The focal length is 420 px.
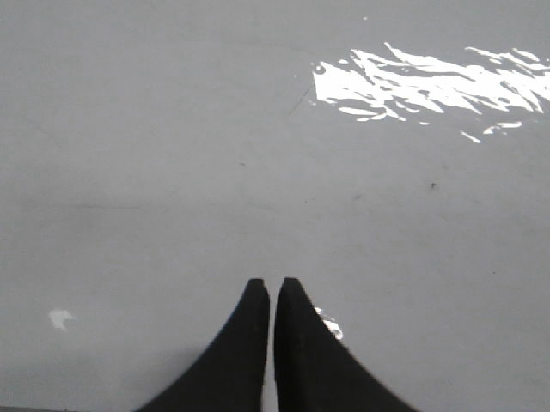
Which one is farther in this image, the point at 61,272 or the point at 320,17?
the point at 320,17

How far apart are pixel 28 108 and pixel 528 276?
0.21 meters

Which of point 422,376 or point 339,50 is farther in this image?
point 339,50

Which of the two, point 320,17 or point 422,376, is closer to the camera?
point 422,376

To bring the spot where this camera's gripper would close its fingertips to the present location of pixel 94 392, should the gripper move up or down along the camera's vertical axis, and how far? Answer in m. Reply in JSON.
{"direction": "down", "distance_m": 0.043}

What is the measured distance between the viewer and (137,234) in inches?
6.73

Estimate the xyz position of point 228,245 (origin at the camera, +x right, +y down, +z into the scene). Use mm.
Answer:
(-19, 23, 170)

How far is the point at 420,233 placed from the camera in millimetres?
173

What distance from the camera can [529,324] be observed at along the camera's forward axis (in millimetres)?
167

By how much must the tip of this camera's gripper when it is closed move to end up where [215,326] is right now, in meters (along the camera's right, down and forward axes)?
(-0.023, 0.021, 0.049)

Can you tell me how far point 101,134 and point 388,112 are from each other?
121 millimetres

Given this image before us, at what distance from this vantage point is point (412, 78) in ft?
0.61

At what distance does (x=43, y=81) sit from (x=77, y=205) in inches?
2.18

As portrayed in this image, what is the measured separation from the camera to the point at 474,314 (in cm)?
16.7

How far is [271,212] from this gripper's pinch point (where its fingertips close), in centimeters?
6.2

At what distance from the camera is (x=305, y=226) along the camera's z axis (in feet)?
0.57

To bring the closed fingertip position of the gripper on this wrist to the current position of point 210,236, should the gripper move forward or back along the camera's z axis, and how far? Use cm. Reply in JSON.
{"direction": "forward", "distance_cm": 5.5}

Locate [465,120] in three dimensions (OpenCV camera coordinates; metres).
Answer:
(0.081, -0.029, 0.182)

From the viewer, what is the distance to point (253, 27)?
18.7 centimetres

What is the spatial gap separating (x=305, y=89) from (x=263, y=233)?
0.07 m

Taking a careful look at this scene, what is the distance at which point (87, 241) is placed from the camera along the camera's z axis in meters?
0.17

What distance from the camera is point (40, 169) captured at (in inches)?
6.88

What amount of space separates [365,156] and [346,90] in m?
0.03

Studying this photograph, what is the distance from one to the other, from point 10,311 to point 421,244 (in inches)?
6.44

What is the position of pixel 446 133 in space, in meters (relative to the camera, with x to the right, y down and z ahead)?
(0.073, -0.024, 0.181)
